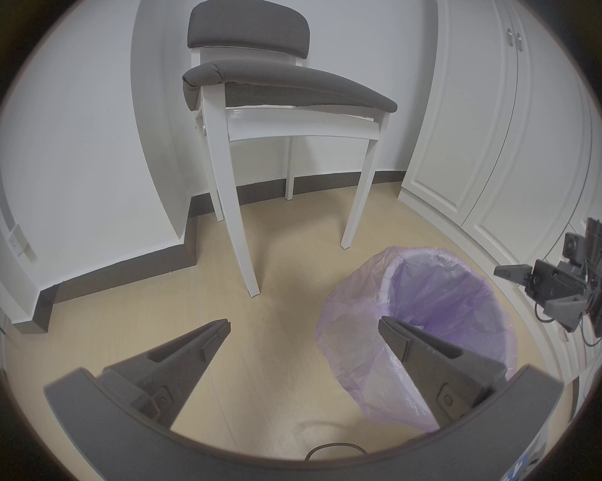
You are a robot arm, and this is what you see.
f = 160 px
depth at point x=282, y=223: 24.3 inches
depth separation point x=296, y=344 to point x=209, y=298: 2.3 inches
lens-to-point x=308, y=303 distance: 15.4 inches
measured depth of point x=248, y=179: 24.9 inches
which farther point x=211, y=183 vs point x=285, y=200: point x=285, y=200
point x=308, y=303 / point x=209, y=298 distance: 10.1 inches
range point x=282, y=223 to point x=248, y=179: 9.5 inches
